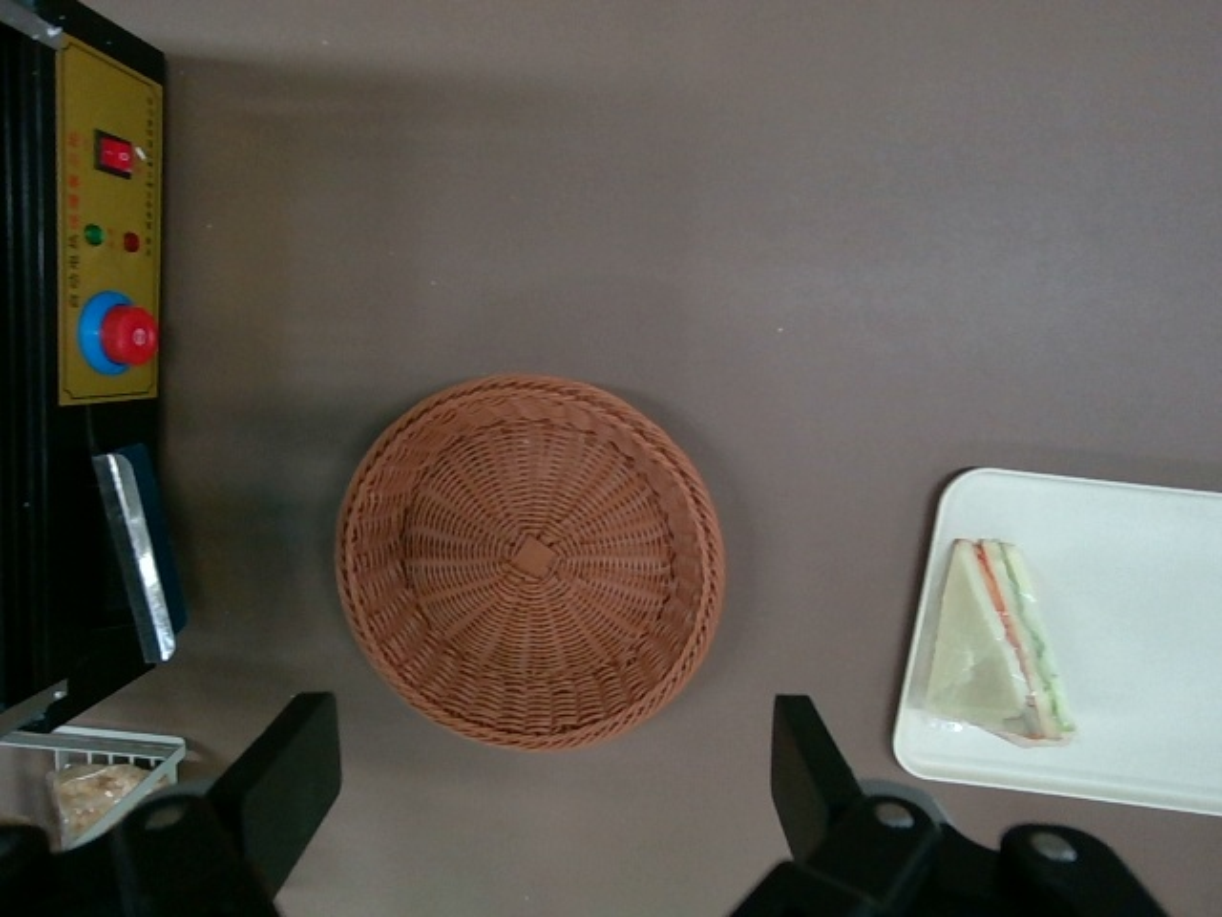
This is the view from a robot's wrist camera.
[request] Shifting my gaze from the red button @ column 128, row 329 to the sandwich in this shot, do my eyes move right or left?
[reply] right
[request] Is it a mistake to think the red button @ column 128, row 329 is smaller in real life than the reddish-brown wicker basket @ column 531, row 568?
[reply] no
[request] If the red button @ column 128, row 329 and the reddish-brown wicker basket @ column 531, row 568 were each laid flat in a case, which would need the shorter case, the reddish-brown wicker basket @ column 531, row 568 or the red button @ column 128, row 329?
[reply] the red button
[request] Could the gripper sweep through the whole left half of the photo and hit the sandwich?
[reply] no
